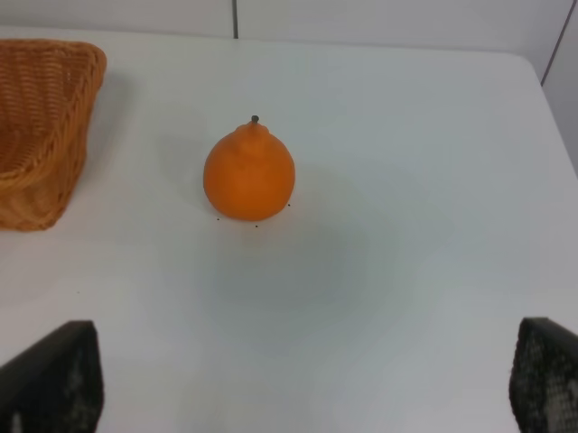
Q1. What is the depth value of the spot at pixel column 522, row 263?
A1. 18.7 inches

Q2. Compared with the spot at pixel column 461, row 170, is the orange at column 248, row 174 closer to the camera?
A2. yes

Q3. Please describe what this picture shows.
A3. The picture shows a round orange fruit with a small dark stem on a pale surface, with part of a brown basket at the left and two dark gripper fingers at the lower corners.

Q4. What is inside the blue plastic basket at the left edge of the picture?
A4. The basket at the left edge is brown rather than blue, and nothing can be seen in the visible part of it.

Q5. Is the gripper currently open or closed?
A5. The gripper is open, with its two dark fingers spread wide apart.

